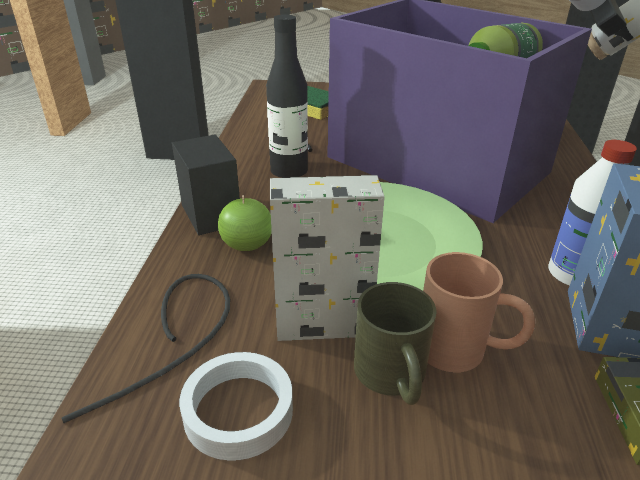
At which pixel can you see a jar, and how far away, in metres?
(616, 41), 1.028 metres

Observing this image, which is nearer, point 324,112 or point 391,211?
point 391,211

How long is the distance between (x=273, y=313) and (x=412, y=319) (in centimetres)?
15.5

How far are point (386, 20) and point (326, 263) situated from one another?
1.740ft

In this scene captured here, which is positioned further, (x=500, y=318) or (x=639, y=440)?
(x=500, y=318)

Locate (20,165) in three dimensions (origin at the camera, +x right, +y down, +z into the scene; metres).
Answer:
(-1.334, -0.332, 2.398)

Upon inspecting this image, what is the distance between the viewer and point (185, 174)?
0.679 m

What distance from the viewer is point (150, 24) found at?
2.111 metres

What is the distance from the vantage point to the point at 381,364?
1.569ft

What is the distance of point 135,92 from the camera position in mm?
2280

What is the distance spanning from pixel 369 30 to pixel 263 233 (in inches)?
12.66

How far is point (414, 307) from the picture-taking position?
51.4 cm

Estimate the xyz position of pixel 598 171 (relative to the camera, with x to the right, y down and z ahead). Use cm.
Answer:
(29.3, -7.2, 56.7)

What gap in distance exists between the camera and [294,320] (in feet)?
1.766

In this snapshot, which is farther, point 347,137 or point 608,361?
point 347,137

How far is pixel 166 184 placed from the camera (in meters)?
2.267

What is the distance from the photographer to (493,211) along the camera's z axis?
73.0 centimetres

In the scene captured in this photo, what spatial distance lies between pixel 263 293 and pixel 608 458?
368 millimetres
